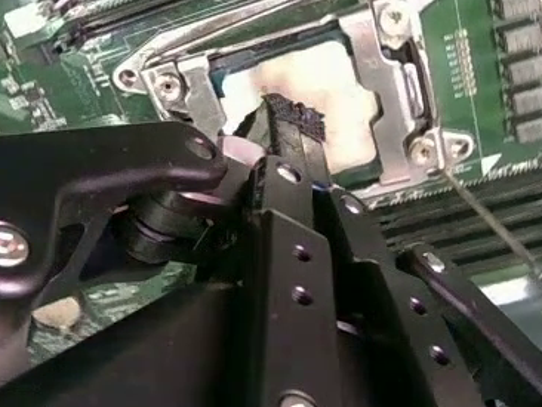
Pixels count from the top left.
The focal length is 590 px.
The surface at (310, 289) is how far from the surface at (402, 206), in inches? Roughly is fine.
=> About 5 inches apart.
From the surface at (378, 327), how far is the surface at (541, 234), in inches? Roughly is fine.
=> About 6 inches.
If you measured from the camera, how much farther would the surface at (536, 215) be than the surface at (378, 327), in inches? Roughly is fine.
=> Roughly 4 inches.
